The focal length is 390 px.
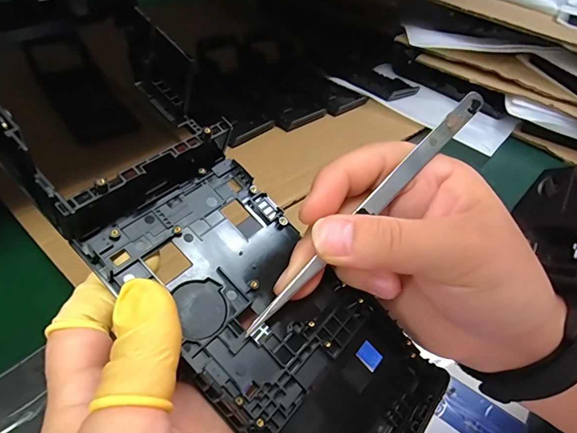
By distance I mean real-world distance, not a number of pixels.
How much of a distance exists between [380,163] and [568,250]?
8.6cm

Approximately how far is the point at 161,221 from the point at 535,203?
158 millimetres

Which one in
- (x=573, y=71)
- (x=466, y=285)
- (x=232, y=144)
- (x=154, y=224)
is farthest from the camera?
(x=573, y=71)

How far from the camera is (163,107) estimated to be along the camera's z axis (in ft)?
0.602

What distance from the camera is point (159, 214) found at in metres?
0.154

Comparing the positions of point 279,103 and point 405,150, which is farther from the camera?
point 279,103

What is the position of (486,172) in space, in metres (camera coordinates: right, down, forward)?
(0.269, -0.060, 0.529)

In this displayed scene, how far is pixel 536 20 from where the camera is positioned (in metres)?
0.711

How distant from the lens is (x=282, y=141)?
1.629 ft

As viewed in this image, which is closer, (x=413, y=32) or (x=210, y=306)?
(x=210, y=306)

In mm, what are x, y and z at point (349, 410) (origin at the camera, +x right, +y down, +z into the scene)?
(23, 73, 144)

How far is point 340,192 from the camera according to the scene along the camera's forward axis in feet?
0.471

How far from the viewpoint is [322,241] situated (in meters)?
0.137

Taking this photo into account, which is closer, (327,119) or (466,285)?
(466,285)

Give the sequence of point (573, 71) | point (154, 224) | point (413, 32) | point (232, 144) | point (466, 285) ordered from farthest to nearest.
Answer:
point (413, 32) → point (573, 71) → point (232, 144) → point (154, 224) → point (466, 285)

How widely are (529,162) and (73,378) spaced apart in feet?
2.023

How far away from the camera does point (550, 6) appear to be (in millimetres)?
737

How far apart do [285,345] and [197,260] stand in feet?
0.155

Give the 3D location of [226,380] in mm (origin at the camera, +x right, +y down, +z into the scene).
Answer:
(-21, 56, 132)

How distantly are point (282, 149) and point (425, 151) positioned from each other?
0.338 meters

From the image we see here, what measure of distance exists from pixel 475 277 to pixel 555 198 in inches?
2.51

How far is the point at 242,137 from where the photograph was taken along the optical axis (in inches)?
18.93

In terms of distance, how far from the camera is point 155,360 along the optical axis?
0.102m
